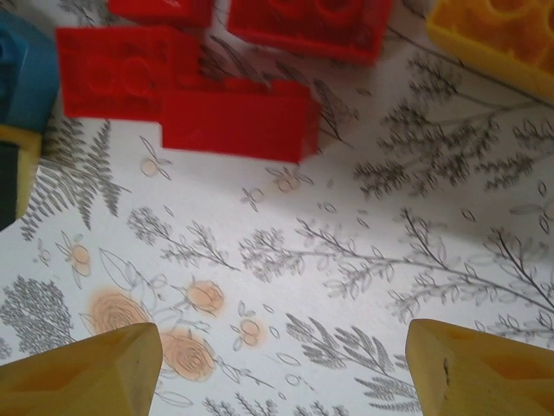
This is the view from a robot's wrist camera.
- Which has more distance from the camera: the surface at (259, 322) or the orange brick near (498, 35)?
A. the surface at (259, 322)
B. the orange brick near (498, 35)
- A. the surface at (259, 322)
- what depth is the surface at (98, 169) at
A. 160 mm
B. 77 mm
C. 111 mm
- A. 160 mm
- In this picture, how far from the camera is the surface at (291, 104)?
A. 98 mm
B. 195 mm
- A. 98 mm
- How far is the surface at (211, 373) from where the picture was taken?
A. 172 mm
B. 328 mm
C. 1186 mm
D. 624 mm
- A. 172 mm
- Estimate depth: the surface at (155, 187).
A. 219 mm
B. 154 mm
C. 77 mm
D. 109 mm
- B. 154 mm
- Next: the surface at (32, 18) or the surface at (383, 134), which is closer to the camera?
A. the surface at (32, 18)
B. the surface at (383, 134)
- B. the surface at (383, 134)
